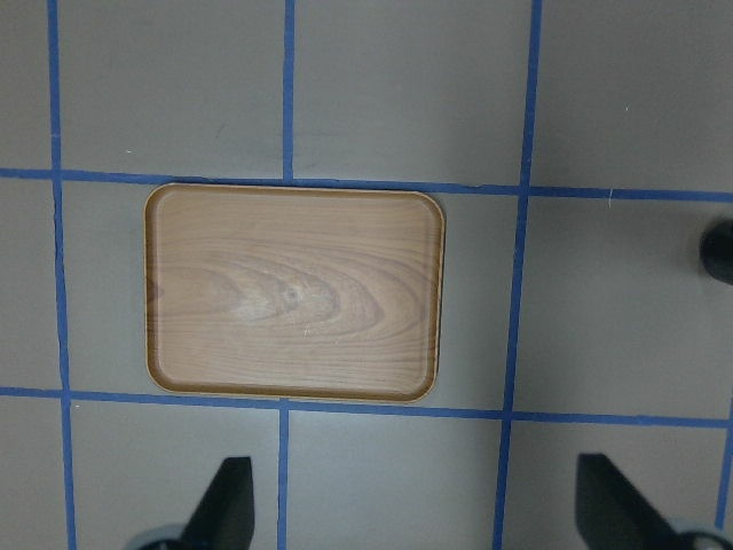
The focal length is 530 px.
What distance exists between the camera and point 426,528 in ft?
1.944

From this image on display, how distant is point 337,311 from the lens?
560 millimetres

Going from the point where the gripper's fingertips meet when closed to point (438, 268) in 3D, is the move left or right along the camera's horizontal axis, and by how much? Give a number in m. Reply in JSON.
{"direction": "right", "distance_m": 0.057}

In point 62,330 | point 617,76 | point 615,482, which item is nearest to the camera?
point 615,482

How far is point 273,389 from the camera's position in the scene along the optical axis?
1.881ft

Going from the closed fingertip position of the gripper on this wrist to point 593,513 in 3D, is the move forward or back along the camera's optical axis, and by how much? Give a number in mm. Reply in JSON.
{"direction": "back", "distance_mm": 25}

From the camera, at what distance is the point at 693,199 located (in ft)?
1.763

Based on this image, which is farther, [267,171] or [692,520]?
[692,520]

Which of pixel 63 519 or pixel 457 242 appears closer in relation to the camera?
pixel 457 242

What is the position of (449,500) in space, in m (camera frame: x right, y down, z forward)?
(0.087, 0.251, 0.587)

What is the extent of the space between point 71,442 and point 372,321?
366 millimetres

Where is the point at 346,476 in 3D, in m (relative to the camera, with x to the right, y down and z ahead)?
(-0.028, 0.224, 0.587)

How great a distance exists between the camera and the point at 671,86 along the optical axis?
0.524 meters

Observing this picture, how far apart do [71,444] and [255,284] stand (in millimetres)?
281

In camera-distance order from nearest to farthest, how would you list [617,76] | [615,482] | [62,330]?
[615,482]
[617,76]
[62,330]

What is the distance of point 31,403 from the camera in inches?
23.09

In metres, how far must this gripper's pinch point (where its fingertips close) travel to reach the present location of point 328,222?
0.408

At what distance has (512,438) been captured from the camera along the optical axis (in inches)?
22.67

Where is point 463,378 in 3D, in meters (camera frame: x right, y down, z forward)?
(0.098, 0.112, 0.569)

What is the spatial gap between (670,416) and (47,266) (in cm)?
68.7

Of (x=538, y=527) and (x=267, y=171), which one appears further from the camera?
(x=538, y=527)

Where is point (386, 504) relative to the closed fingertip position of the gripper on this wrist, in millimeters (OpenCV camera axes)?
(5, 199, 430)

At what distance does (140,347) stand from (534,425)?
0.435 meters

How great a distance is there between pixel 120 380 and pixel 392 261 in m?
0.325

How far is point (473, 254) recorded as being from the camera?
0.551 metres

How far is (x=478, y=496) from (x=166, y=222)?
0.448 metres

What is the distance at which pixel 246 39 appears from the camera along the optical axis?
0.530 meters
